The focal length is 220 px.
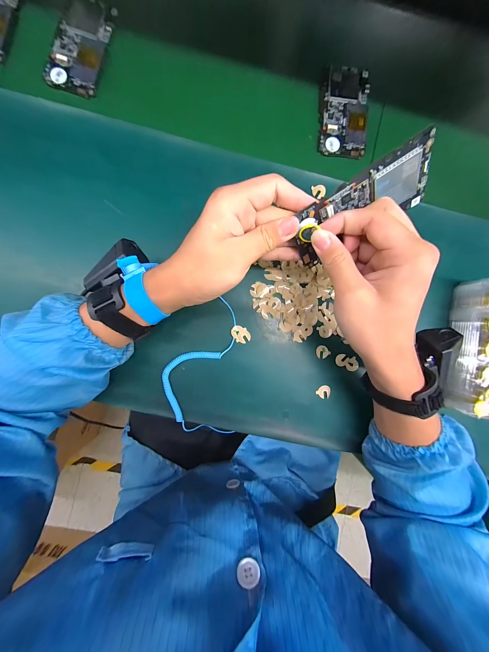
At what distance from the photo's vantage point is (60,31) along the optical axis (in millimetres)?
286

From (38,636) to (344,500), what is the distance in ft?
4.033

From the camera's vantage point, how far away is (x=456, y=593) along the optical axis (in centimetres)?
19.6

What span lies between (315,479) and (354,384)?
25.6cm

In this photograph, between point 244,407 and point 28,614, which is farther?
point 244,407

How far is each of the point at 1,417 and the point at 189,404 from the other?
6.97 inches

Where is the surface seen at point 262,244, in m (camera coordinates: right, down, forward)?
(0.016, -0.071, 0.193)

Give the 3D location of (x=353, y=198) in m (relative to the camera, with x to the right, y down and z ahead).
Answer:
(0.095, -0.111, 0.194)

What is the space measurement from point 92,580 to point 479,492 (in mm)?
377

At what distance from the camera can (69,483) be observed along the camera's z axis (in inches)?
36.14

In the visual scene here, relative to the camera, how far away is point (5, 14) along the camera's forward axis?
0.918 ft

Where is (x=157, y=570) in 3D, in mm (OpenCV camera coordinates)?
(-65, 183, 166)

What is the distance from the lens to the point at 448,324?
1.023 ft

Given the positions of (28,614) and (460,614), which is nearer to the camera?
(28,614)

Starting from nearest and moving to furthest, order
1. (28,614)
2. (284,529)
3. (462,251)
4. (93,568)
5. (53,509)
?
1. (28,614)
2. (93,568)
3. (284,529)
4. (462,251)
5. (53,509)

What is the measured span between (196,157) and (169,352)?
0.875 ft

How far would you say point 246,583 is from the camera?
187mm

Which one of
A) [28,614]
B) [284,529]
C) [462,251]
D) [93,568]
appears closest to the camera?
[28,614]

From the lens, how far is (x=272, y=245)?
0.653ft

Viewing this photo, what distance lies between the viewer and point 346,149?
31.0 cm

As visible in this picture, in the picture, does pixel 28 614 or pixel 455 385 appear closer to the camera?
pixel 28 614

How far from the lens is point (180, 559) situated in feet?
0.583

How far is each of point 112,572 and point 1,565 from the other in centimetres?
8.6
